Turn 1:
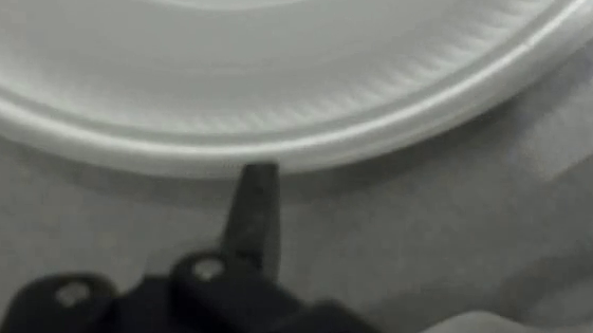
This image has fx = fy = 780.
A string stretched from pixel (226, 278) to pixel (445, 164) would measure 83 mm.
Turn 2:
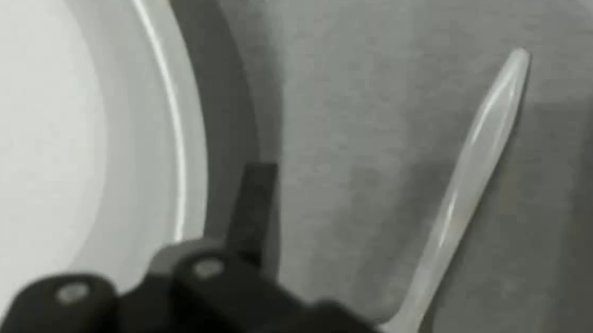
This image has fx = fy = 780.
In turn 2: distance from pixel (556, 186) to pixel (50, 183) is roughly 147 mm
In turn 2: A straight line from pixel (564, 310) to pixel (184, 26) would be 137 mm long.
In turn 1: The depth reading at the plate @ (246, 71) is 171 mm.
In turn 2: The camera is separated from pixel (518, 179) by 215 mm.
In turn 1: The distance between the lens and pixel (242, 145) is 160 mm.
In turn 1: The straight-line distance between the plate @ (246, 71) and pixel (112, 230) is 56 mm.
